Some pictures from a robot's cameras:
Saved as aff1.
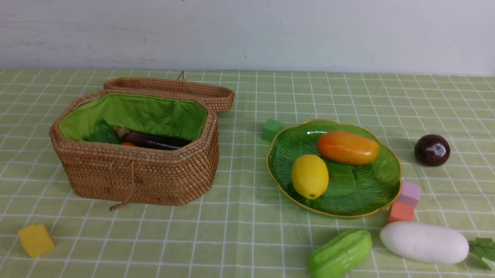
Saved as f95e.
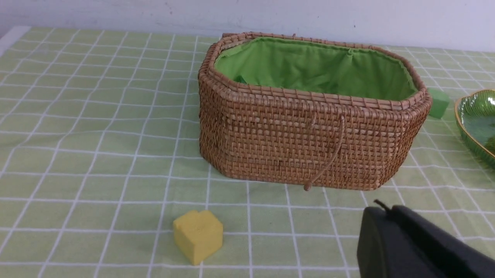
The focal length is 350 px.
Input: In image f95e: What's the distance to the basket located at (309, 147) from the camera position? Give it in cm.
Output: Estimated at 39.4 centimeters.
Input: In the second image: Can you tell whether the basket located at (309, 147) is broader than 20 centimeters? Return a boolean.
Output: True
